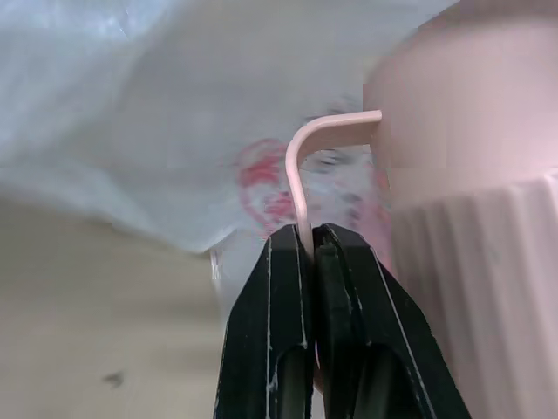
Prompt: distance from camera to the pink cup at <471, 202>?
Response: ~75 mm

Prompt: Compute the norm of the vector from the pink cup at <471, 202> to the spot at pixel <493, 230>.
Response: ~7 mm

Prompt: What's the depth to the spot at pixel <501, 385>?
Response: ~71 mm

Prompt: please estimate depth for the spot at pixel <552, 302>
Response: ~64 mm

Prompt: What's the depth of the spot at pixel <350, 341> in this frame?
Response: ~61 mm

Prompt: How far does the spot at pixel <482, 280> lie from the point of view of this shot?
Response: ~73 mm

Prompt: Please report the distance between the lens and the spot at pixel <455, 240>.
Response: ~77 mm

